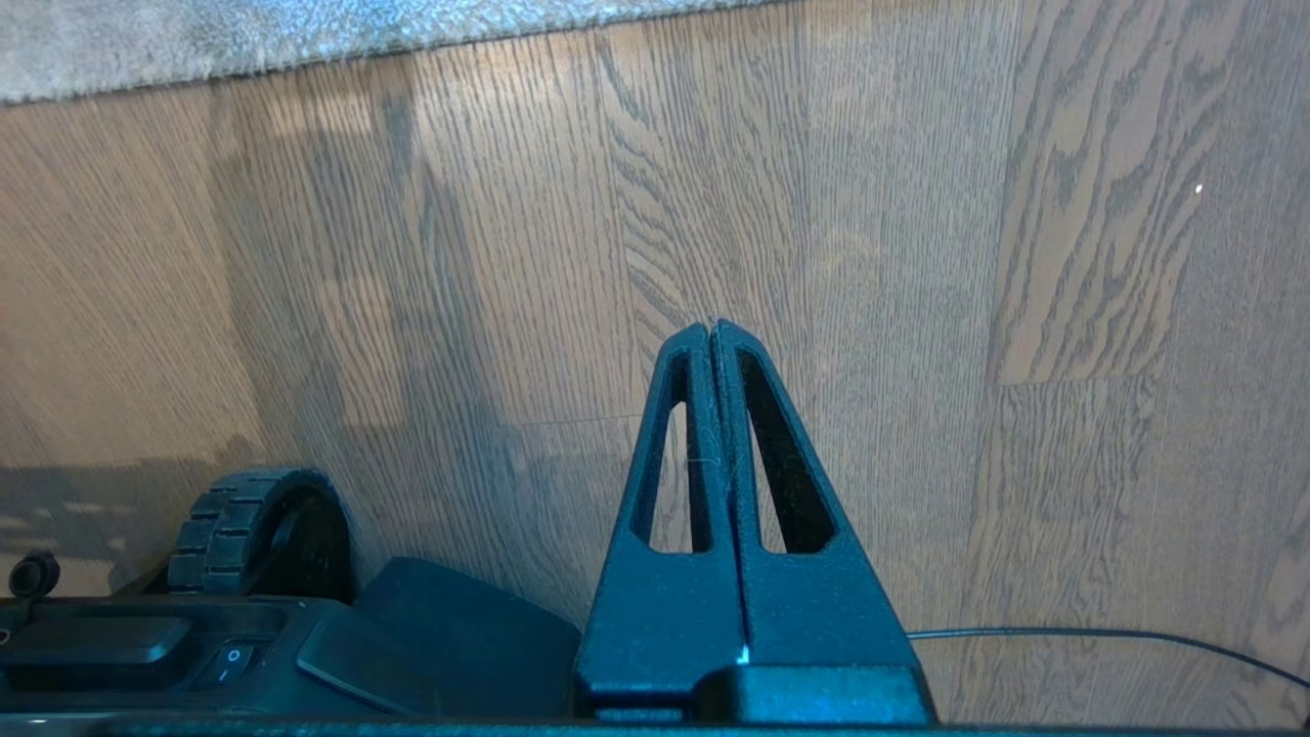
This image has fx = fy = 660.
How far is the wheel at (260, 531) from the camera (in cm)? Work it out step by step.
True size ≈ 12.6 cm
Edge pixels: (181, 527), (348, 536)
Size in the image = sqrt((348 - 181)^2 + (536 - 527)^2) = 167 px
Distance = focal length * true size / size in the image = 660 * 12.6 / 167 = 49.8 cm
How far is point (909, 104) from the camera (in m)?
0.40
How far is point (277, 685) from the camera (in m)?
0.33
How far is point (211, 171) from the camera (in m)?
0.45
